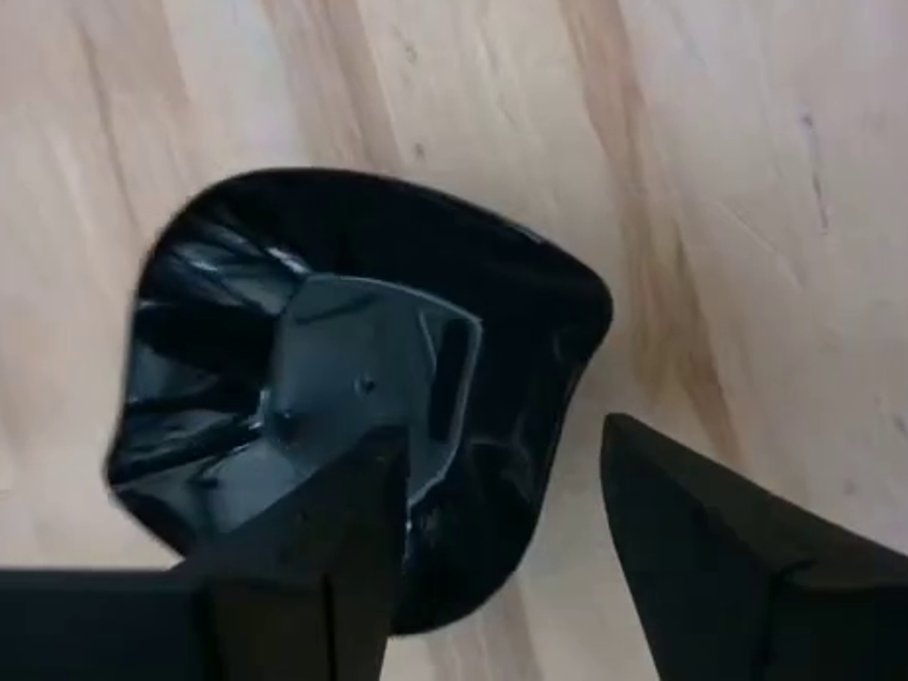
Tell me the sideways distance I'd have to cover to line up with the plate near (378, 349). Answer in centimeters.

2.1 cm to the left

